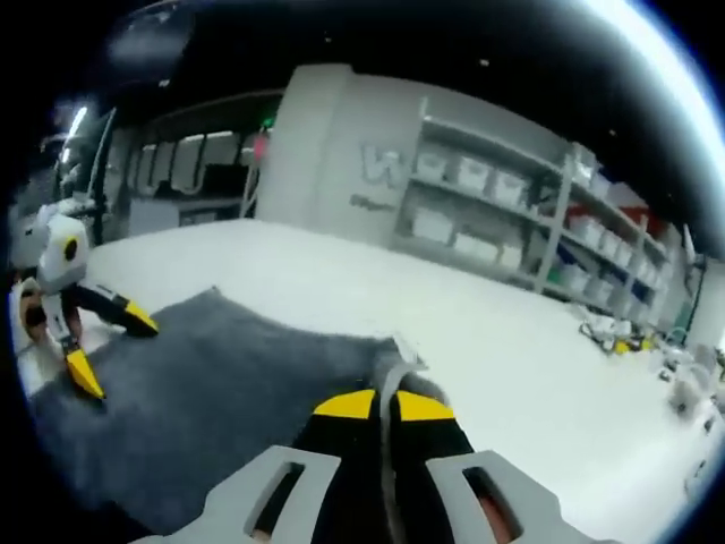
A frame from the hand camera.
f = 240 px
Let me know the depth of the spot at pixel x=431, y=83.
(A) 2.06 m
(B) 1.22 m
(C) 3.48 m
(A) 2.06 m
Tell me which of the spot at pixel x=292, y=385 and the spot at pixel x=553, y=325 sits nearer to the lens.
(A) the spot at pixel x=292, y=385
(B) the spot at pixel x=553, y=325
(A) the spot at pixel x=292, y=385
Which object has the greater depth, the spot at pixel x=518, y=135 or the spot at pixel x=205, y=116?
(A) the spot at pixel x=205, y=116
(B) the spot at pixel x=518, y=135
(A) the spot at pixel x=205, y=116
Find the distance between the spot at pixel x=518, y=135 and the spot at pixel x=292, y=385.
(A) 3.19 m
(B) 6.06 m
(A) 3.19 m
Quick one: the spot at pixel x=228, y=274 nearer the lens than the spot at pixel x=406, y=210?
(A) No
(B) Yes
(B) Yes
